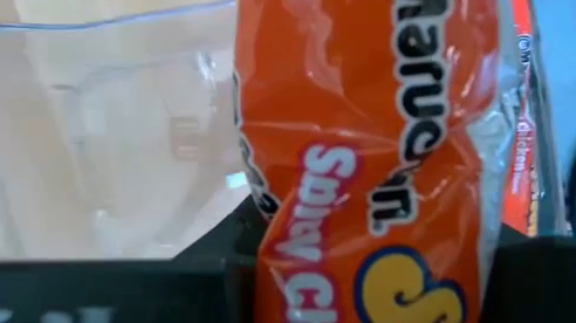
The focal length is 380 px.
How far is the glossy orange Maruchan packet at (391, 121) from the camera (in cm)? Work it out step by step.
True size ≈ 4.5 cm
Edges: (235, 121), (507, 121)
Apparent size = 507 - 235 = 272 px
Depth = focal length · true size / apparent size = 380 · 4.5 / 272 = 6.3 cm
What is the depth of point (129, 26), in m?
0.242
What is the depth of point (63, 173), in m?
0.239
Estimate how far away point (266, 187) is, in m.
0.064
